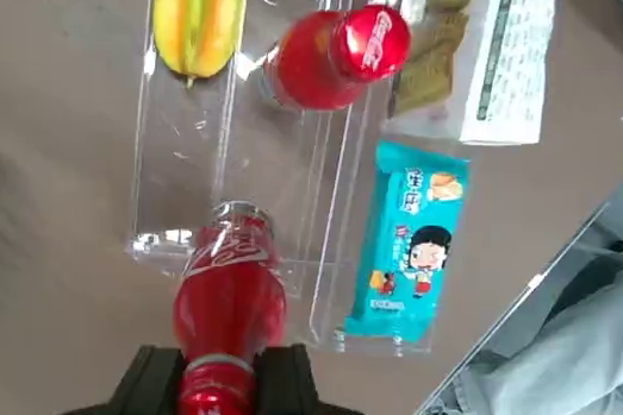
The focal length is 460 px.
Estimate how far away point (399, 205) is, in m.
0.265
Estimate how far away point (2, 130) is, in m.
0.410
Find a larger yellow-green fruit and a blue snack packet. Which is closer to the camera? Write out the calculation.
Larger yellow-green fruit: at (195, 5), depth ≈ 33.9 cm
Blue snack packet: at (410, 236), depth ≈ 27.0 cm
Comparison: 27.0 < 33.9
Closer: blue snack packet
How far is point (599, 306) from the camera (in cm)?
65.0
